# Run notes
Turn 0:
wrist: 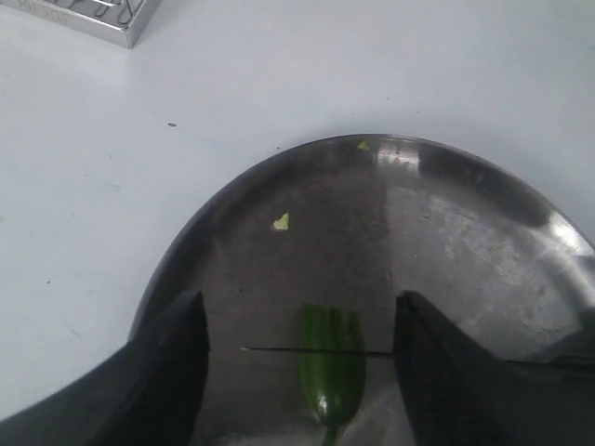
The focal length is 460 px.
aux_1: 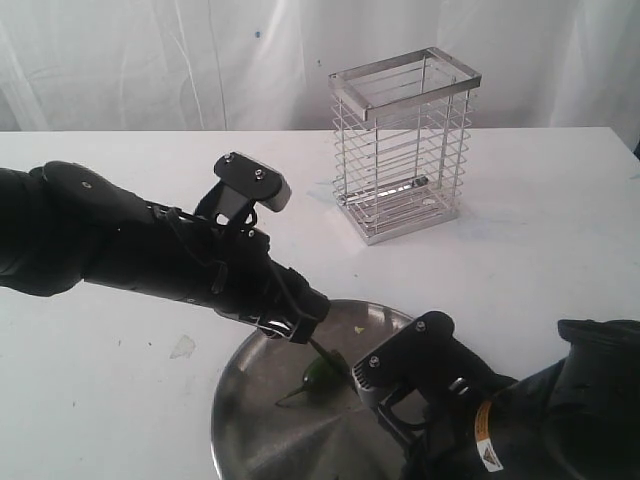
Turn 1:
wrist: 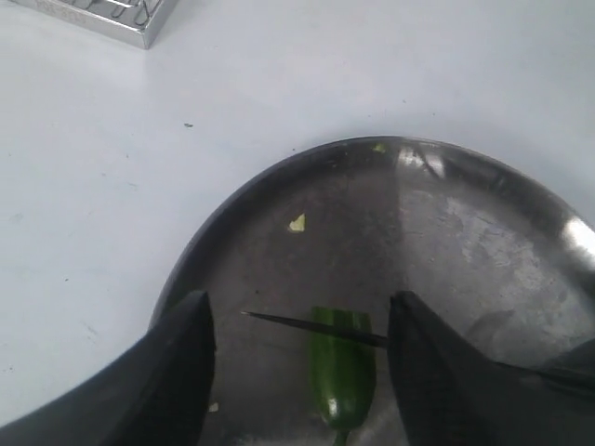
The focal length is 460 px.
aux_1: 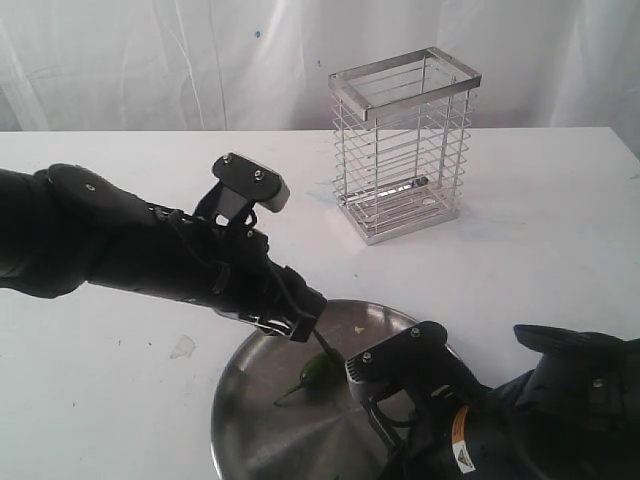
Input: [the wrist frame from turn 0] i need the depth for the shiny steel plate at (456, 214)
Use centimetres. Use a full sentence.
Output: Seen from the camera, the shiny steel plate at (456, 214) lies at a depth of 26.9 centimetres.
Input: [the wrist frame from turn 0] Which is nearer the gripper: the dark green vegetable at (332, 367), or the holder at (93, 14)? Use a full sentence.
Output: Among the dark green vegetable at (332, 367) and the holder at (93, 14), the end effector's fingertips are closer to the dark green vegetable.
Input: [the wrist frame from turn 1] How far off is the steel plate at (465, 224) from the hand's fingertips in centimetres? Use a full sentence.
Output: The gap between the jaw tips and the steel plate at (465, 224) is about 17.3 centimetres.
